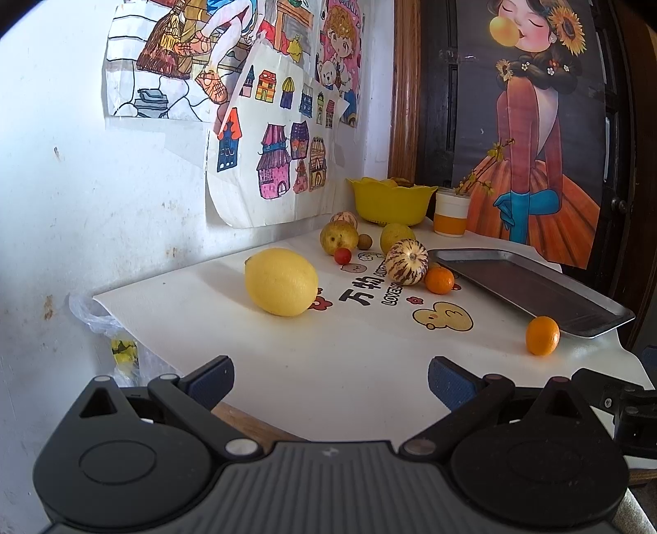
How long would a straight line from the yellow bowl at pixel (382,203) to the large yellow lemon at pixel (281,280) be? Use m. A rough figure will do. 0.45 meters
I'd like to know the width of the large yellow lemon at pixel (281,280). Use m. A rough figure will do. 0.06 meters
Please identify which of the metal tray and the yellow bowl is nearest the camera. the metal tray
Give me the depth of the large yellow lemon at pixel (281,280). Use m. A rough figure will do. 0.23 meters
